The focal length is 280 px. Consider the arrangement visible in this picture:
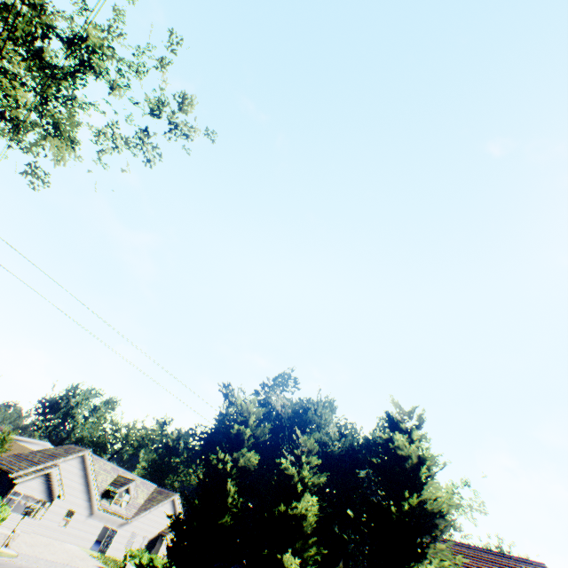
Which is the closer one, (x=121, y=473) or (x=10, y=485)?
(x=10, y=485)

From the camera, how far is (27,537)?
25641mm

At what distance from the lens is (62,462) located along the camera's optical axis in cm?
3134

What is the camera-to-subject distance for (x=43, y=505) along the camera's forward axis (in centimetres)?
2945

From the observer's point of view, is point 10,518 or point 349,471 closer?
point 349,471

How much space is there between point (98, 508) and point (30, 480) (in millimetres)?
8813

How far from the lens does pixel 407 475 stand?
10.1m

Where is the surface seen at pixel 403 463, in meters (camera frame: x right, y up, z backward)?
(4.28, -6.44, -10.18)

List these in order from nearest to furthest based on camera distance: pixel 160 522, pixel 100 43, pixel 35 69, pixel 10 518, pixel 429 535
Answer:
1. pixel 429 535
2. pixel 100 43
3. pixel 35 69
4. pixel 10 518
5. pixel 160 522

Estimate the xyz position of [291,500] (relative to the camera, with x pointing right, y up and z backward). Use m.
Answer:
(0.31, -9.01, -11.80)

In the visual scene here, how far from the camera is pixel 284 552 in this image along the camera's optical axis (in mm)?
10461

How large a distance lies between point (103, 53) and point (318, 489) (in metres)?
25.1

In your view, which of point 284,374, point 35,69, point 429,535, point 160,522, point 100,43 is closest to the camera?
point 429,535

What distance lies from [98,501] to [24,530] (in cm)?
692

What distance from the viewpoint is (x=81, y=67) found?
39.1 feet

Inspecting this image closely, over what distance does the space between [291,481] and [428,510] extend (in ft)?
18.3

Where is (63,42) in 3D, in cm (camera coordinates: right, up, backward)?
(-920, 1009, -1185)

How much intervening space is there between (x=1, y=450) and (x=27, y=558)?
4111cm

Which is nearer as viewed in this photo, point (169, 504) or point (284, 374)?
point (284, 374)

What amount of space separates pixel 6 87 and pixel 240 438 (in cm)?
1722

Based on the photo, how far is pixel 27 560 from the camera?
19453 millimetres

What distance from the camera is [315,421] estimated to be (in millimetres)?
17641

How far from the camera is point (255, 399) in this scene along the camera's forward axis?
16.5m
